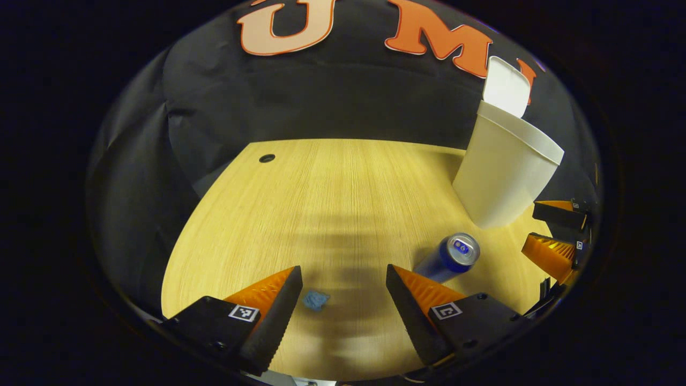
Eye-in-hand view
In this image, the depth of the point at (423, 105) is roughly 43.0 centimeters.
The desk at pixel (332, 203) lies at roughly 35.0 centimeters from the camera.
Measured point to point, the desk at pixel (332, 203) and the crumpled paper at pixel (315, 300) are 21.3 centimeters apart.
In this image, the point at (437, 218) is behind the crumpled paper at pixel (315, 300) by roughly 11.5 centimeters.
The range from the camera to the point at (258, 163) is 47.2 centimeters.
